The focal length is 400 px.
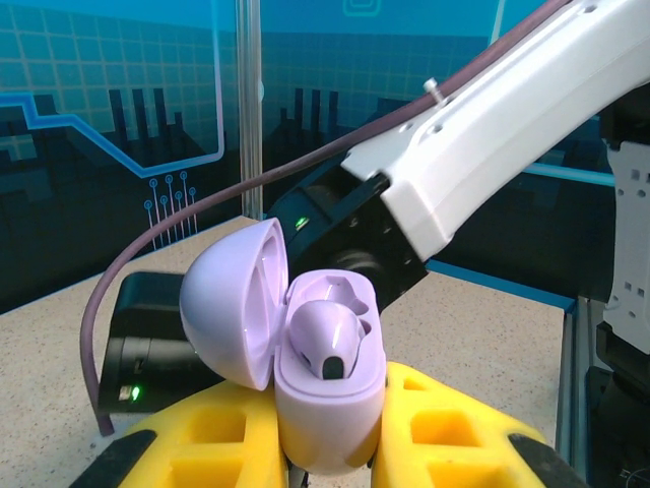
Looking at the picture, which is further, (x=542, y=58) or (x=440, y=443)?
(x=542, y=58)

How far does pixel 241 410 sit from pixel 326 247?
0.112 m

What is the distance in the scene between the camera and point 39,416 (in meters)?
0.411

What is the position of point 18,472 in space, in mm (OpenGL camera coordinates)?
(-277, -207, -356)

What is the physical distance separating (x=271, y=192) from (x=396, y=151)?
2.678ft

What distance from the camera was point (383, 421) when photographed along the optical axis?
64 millimetres

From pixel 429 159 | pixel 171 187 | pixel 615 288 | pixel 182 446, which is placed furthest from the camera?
pixel 171 187

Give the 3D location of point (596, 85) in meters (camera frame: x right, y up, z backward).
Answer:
(0.137, 0.079, -0.197)

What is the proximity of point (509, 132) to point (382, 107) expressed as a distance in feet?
2.000

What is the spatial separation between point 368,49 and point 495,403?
0.634 meters

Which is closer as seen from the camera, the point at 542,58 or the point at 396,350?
the point at 542,58

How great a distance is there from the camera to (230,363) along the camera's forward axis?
0.210ft

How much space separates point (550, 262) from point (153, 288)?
2.315ft

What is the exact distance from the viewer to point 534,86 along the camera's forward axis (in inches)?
7.40

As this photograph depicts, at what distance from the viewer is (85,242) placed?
26.62 inches

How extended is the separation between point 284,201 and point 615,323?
0.341 metres

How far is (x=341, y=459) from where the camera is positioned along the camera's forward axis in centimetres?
6.7

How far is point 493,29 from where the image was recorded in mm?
632

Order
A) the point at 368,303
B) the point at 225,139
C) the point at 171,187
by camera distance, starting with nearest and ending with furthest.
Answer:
the point at 368,303 → the point at 171,187 → the point at 225,139

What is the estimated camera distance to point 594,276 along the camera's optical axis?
0.672 m

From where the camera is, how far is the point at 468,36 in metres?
0.653

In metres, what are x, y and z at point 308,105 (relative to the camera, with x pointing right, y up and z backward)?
(-0.036, 0.298, -0.851)

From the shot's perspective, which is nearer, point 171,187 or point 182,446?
point 182,446
